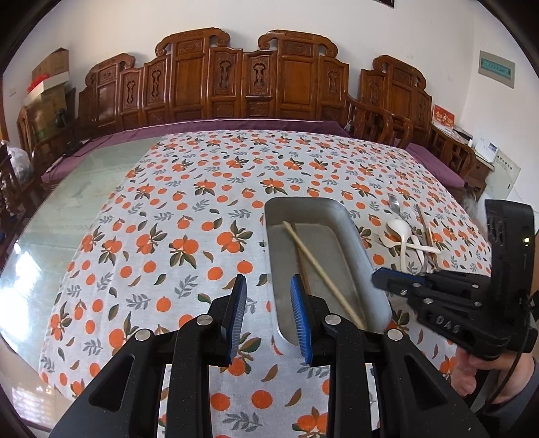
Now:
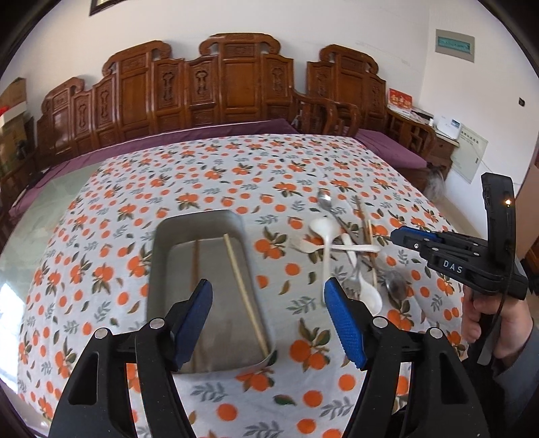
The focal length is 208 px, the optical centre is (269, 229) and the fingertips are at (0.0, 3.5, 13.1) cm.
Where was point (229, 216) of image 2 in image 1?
[331, 205]
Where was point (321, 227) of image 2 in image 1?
[398, 227]
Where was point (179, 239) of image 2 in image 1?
[275, 220]
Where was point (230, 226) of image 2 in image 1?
[329, 214]
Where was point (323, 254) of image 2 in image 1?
[400, 249]
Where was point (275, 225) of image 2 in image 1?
[359, 220]
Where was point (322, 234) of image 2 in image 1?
[399, 233]
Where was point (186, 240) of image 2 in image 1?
[282, 222]
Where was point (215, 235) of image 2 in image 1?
[310, 220]
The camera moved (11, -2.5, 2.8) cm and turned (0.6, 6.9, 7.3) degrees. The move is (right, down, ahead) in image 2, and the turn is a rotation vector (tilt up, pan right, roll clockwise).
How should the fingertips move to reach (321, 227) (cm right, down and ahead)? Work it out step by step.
In image 1: (398, 227)
Lens distortion: too large to triangulate
Estimated depth ≈ 32.1 cm
Right of the camera ≈ 8.3 cm
Down from the camera ≈ -0.2 cm
From the fingertips = (right, down, depth) - fingertips = (8.3, -0.2, 32.1) - (0.0, 3.5, 13.1) = (8.3, -3.7, 19.0) cm
Between the fingers? no
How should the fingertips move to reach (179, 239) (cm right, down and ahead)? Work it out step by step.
In image 1: (275, 220)
Lens distortion: too large to triangulate
Estimated depth ≈ 29.7 cm
Right of the camera ≈ -13.7 cm
Down from the camera ≈ 1.6 cm
From the fingertips = (right, down, depth) - fingertips = (-13.7, 1.6, 29.7) - (0.0, 3.5, 13.1) = (-13.7, -1.9, 16.6) cm
Between the fingers? no
